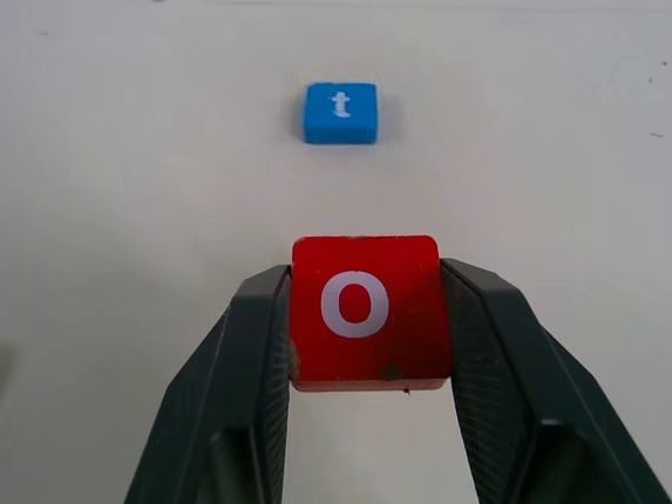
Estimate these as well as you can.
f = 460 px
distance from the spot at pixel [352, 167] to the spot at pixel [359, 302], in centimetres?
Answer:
~10 cm
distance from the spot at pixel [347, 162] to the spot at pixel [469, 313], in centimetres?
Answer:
~12 cm
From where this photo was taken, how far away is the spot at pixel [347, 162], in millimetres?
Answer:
~189 mm
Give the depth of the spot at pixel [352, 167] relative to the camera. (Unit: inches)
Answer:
~7 in
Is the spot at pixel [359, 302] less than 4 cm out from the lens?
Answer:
No
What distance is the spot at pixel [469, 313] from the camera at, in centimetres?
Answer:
~8 cm
